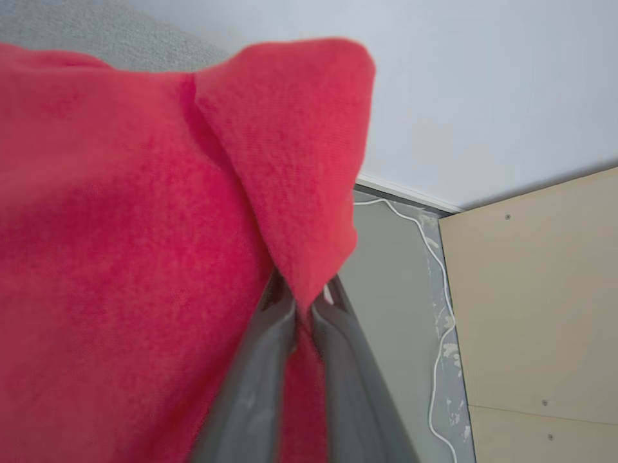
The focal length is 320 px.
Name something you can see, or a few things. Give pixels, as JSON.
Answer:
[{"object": "beige panel", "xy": [597, 290]}, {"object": "white cable", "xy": [453, 323]}, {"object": "garment", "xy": [96, 256]}, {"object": "pale wall", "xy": [546, 78]}]

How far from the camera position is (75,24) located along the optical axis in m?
0.201

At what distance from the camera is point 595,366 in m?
0.631

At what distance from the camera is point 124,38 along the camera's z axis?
0.223m

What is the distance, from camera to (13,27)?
173 mm

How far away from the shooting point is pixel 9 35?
0.170 m

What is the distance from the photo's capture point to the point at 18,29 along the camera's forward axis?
0.175 metres
